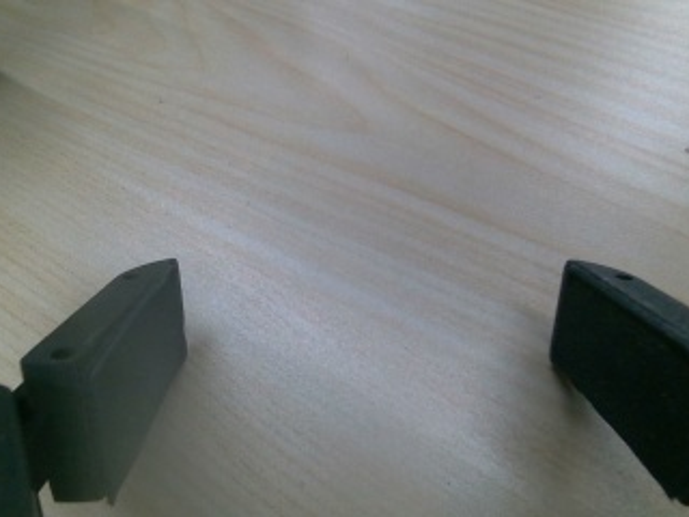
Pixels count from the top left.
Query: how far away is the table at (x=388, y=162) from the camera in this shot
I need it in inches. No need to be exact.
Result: 5 inches from the camera.
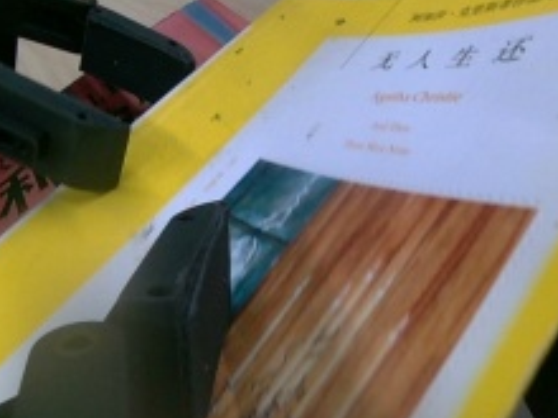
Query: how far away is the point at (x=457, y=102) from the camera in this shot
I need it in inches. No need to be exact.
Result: 4 inches from the camera.
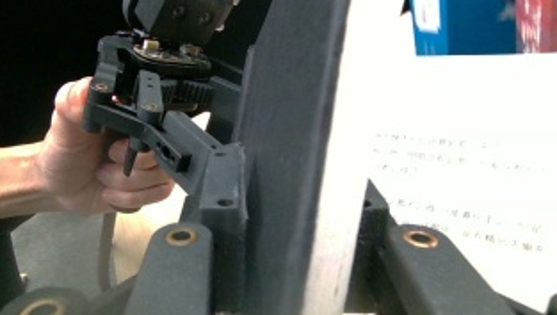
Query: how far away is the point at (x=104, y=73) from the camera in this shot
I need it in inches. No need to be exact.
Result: 7 inches from the camera.
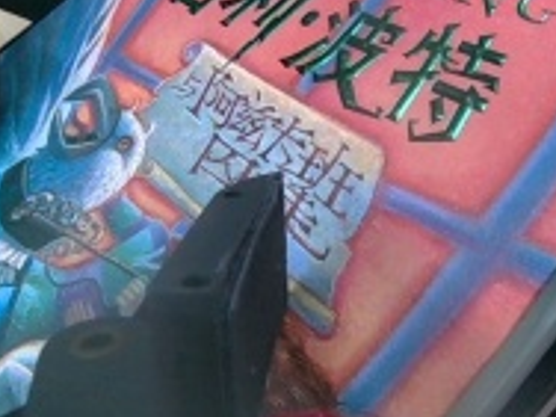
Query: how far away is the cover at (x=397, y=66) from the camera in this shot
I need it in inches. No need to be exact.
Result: 5 inches from the camera.
